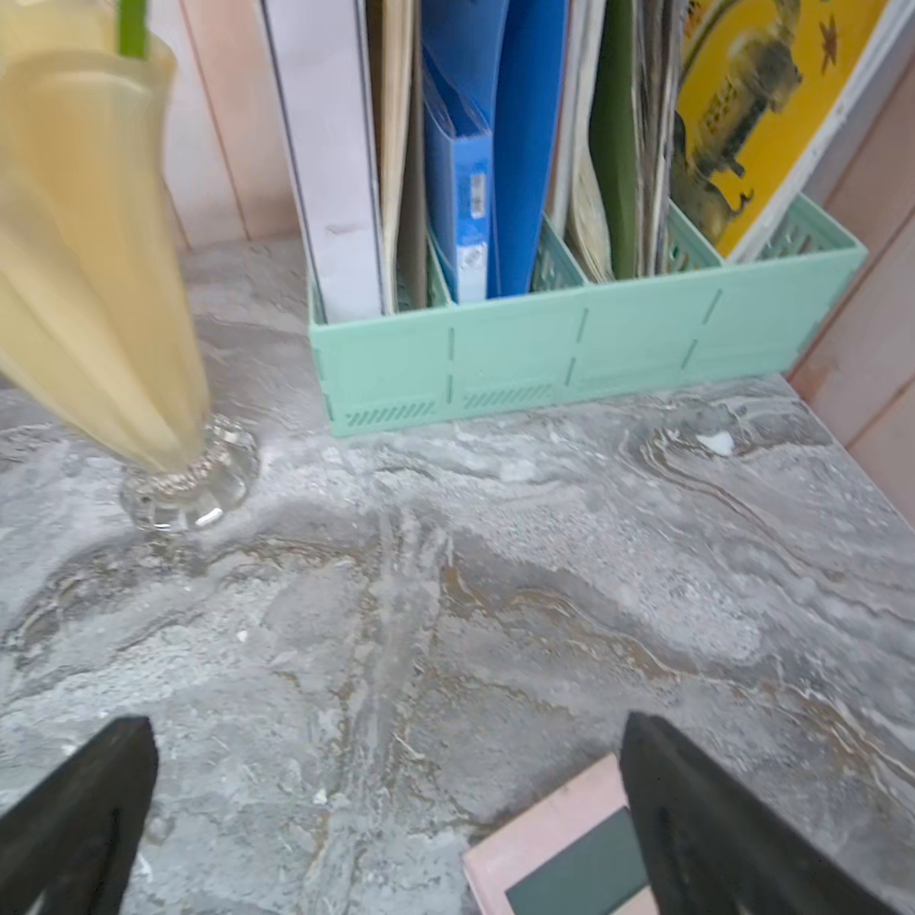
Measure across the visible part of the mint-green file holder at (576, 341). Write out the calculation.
Real span ≈ 32.4 cm
Edges: (312, 350), (856, 269)
Apparent span = √((856 − 312)² + (350 − 269)²) = 550 px
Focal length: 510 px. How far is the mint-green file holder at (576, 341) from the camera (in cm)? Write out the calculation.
Distance = focal length × real span ÷ apparent span = 510 × 32.4 ÷ 550 = 30.0 cm
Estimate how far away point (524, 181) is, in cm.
29.1
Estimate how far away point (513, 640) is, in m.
0.274
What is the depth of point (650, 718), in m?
0.095
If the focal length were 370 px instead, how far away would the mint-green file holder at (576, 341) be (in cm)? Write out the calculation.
Distance = focal length × real span ÷ apparent span = 370 × 32.4 ÷ 550 = 21.8 cm
